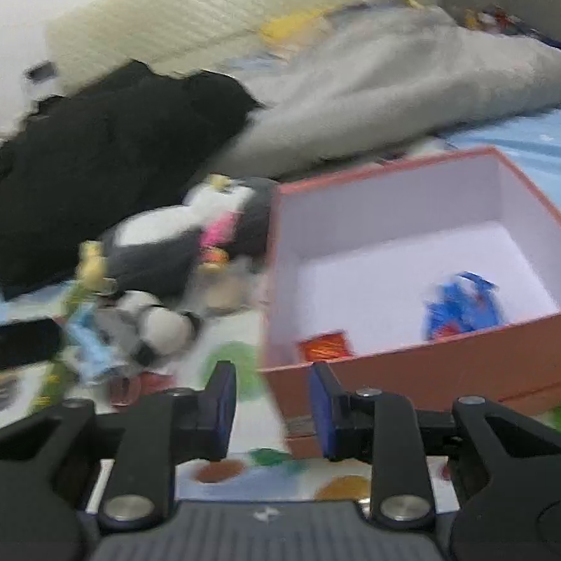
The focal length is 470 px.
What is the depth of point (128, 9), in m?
1.86
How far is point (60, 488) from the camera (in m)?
0.06
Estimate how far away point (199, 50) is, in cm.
196.9
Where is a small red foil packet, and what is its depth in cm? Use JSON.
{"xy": [325, 345], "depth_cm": 50.0}
